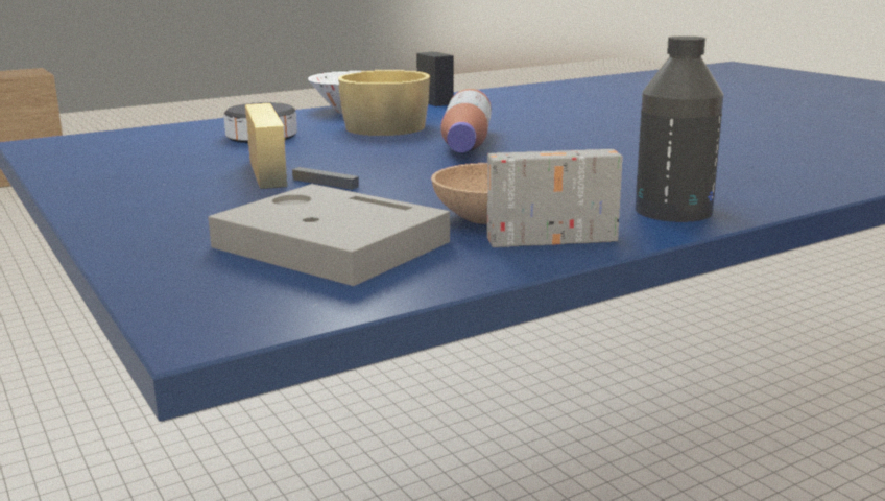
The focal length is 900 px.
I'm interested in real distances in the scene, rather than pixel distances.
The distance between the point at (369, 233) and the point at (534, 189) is 13.1 centimeters.
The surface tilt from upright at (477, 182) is 33°.
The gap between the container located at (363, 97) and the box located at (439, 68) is 9.9 centimeters.
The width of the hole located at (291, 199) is 3.2 centimeters.
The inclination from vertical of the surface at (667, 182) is 0°.
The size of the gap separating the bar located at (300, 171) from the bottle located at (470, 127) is 13.0 centimeters.
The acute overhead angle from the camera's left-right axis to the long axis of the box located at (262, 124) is 74°.
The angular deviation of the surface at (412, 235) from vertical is 0°.
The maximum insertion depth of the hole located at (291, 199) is 0.5 centimeters.
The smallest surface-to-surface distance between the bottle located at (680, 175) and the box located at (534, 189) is 5.6 centimeters.
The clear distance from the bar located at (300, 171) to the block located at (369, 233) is 7.7 centimeters.
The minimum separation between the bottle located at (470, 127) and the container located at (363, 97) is 3.0 centimeters.
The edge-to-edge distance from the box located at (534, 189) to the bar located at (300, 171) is 19.3 centimeters.
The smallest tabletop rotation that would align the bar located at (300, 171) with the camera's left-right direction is 32°.
